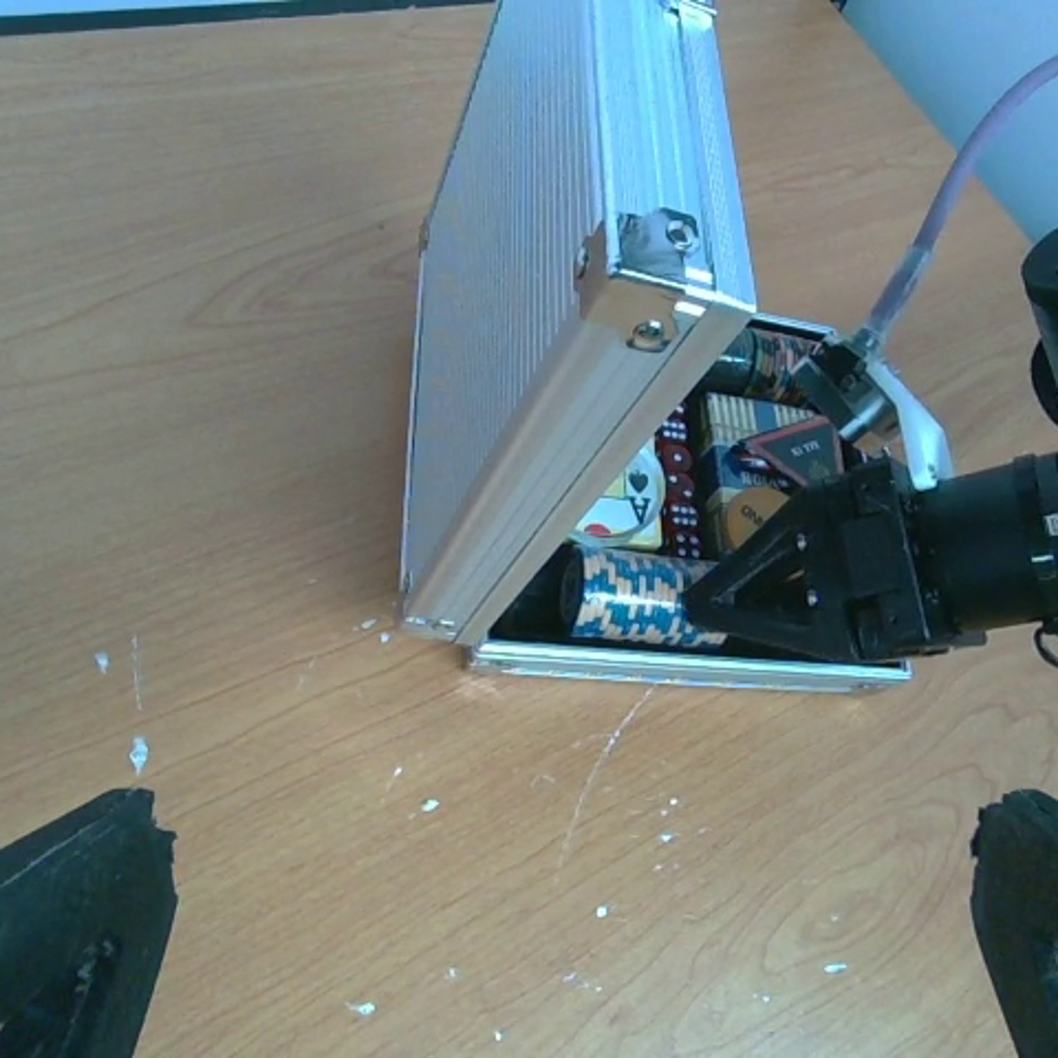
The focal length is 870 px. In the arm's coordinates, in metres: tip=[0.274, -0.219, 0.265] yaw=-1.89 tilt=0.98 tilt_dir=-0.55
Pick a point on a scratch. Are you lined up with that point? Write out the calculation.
Scratch: pixel (616, 737)
Going straight down, the gripper lands at: (347, 955)
Error right in the image ≈ 0.105 m
Error up in the image ≈ 0.088 m
Image right, in the arm's axes = (cos(yaw), sin(yaw)) = (cos(-1.89), sin(-1.89)) = (-0.314, -0.949)
Image up, in the arm's axes = (-sin(yaw), cos(yaw)) = (0.949, -0.314)
Move = error right × image right + error up × image up = 0.105 × (-0.314, -0.949) + 0.088 × (0.949, -0.314) = (0.051, -0.127) m
New position = tip + move = (0.274, -0.219) + (0.051, -0.127) = (0.325, -0.346) m
Distance to move = √(0.051² + (-0.127)²) = 0.137 m
Lined up (within 0.02 m)? 0.137 ≥ 0.02, so no
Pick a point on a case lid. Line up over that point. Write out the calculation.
Case lid: pixel (585, 252)
Going straight down, the gripper lands at: (347, 955)
Error right in the image ≈ 0.010 m
Error up in the image ≈ 0.116 m
Image right, in the arm's axes = (cos(yaw), sin(yaw)) = (cos(-1.89), sin(-1.89)) = (-0.314, -0.949)
Image up, in the arm's axes = (-sin(yaw), cos(yaw)) = (0.949, -0.314)
Move = error right × image right + error up × image up = 0.010 × (-0.314, -0.949) + 0.116 × (0.949, -0.314) = (0.107, -0.046) m
New position = tip + move = (0.274, -0.219) + (0.107, -0.046) = (0.381, -0.265) m
Distance to move = √(0.107² + (-0.046)²) = 0.116 m
Lined up before the move (within 0.02 m)? 0.116 ≥ 0.02, so no
